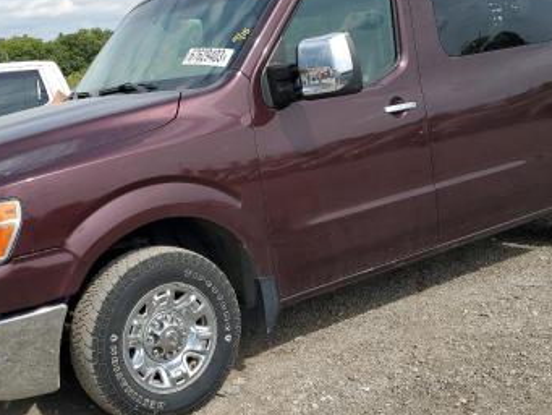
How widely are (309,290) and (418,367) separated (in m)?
0.65

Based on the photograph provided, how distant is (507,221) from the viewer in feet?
16.4

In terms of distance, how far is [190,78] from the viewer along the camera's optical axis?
3.97 metres

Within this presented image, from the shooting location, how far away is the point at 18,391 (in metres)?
3.28

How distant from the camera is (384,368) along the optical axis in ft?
13.1

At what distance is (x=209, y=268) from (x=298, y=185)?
0.63 metres

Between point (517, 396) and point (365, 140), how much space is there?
144cm

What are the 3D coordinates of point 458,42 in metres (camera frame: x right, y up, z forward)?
(1.06, 0.95, 4.65)

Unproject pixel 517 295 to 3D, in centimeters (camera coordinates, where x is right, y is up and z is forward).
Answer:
(145, -53, 487)

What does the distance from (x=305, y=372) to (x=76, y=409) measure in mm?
1125

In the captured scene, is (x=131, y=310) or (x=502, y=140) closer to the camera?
(x=131, y=310)

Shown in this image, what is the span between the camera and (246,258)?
3.83m

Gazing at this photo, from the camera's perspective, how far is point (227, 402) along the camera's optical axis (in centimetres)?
379

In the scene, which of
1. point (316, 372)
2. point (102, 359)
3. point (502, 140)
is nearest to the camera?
point (102, 359)

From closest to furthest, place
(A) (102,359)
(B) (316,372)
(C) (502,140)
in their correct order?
1. (A) (102,359)
2. (B) (316,372)
3. (C) (502,140)

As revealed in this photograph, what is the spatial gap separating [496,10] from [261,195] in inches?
84.2

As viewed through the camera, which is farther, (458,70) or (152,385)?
(458,70)

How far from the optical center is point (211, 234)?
389 centimetres

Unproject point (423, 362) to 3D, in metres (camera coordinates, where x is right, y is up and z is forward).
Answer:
(0.73, -0.77, 4.03)

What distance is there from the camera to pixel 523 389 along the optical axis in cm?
362

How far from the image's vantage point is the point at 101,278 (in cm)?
339

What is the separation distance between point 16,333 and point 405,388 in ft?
5.77

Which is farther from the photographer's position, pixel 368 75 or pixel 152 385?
pixel 368 75
